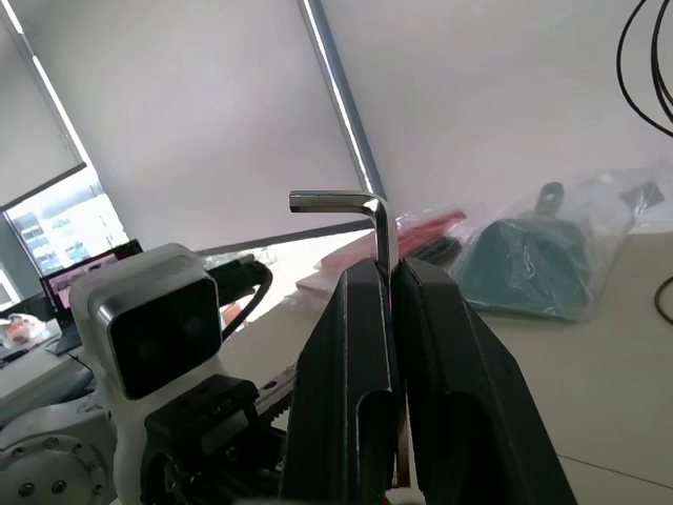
deeper of the spot at pixel (x=421, y=294) and the spot at pixel (x=574, y=324) ... The spot at pixel (x=574, y=324).
the loose hex key at (x=383, y=225) camera distance ... 96mm.
the spot at pixel (x=332, y=134) depth from viewpoint ... 1091mm.
the spot at pixel (x=338, y=304) depth estimate ... 76mm.
depth of the spot at pixel (x=253, y=399) ... 158mm.
Euclidean the loose hex key at (x=383, y=225)–the spot at pixel (x=47, y=410) ... 216mm.
measured distance the spot at pixel (x=421, y=294) to the spot at pixel (x=253, y=399) ... 106mm.
